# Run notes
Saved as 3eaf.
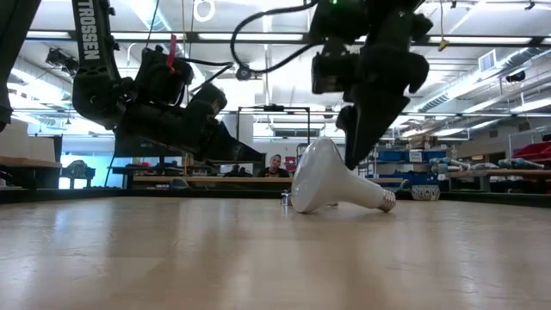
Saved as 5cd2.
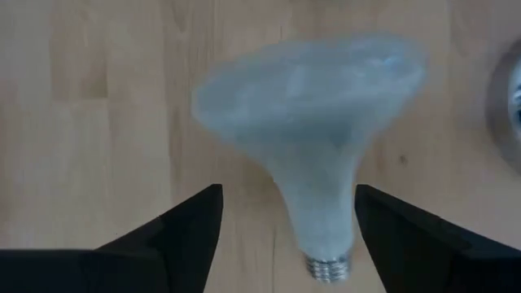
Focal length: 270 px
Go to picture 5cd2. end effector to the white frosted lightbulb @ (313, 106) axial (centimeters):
5.6
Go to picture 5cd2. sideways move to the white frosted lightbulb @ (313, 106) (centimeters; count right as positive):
+1.8
